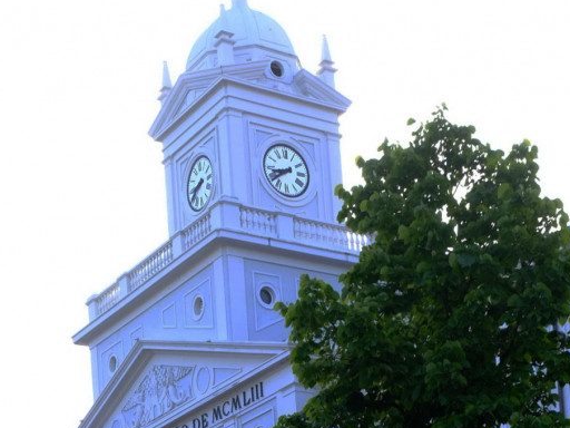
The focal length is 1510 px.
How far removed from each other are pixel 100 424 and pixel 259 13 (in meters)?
14.1

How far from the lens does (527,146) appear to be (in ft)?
63.3

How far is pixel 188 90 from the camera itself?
158ft

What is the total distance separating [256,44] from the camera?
156ft

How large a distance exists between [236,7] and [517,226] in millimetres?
31996

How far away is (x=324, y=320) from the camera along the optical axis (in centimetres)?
1829

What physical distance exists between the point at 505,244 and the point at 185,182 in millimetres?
30597

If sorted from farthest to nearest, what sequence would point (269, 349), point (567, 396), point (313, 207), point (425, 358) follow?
1. point (313, 207)
2. point (269, 349)
3. point (567, 396)
4. point (425, 358)

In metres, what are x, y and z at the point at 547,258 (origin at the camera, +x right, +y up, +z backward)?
(3.12, -0.52, -18.06)

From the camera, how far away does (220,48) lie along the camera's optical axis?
4701cm

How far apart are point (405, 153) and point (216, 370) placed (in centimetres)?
2179

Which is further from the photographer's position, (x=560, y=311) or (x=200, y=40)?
(x=200, y=40)

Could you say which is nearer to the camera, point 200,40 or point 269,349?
point 269,349

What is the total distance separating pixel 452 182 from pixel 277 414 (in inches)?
706

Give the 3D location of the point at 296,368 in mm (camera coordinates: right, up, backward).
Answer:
(143, -1887, -18534)

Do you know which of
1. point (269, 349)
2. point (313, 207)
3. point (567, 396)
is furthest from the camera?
point (313, 207)

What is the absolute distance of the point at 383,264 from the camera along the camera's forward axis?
18.3 meters

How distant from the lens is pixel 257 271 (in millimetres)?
42930

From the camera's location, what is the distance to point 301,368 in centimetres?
1843

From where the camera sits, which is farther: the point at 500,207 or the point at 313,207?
the point at 313,207

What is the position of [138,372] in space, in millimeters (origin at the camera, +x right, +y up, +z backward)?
(-4184, -4534, -43227)

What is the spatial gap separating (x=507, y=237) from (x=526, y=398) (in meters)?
1.90

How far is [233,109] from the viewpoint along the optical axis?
46.0 metres
